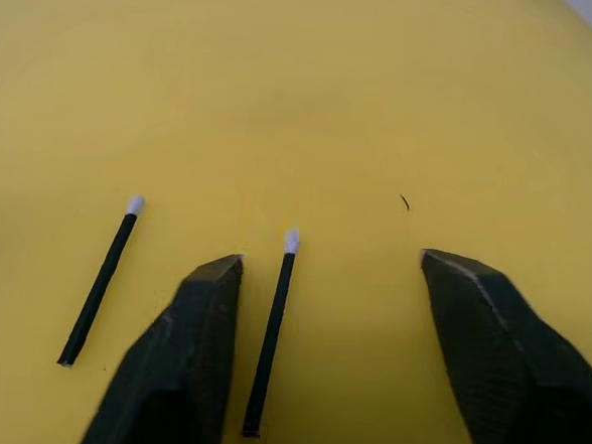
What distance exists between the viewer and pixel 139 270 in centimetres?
10.9

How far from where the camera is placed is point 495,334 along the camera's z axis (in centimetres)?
6.8

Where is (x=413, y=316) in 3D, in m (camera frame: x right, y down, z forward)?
(0.030, 0.024, 0.100)

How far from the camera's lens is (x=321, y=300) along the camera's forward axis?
0.338 feet

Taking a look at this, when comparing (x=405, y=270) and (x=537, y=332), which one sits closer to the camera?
(x=537, y=332)

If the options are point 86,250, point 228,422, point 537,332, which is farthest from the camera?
point 86,250

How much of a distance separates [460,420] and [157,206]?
9.8cm

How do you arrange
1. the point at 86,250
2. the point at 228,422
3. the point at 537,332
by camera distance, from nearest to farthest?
1. the point at 537,332
2. the point at 228,422
3. the point at 86,250

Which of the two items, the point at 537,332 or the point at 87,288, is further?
the point at 87,288

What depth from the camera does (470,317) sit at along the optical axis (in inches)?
3.01

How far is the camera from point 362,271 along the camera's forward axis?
0.353ft

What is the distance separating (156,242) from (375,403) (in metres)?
0.072

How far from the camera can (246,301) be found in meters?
0.103

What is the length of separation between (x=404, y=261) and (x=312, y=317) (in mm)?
30

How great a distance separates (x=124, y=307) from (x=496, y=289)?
3.48 inches

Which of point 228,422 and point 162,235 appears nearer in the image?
point 228,422

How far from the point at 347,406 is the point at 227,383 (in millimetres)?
28

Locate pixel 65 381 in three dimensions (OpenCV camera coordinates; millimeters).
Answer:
(-55, 38, 93)

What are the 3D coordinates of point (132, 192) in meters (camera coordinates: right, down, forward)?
(-0.051, -0.009, 0.123)

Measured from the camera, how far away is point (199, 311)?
2.80 inches

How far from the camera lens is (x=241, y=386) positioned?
0.091 meters

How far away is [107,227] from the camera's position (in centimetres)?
11.7
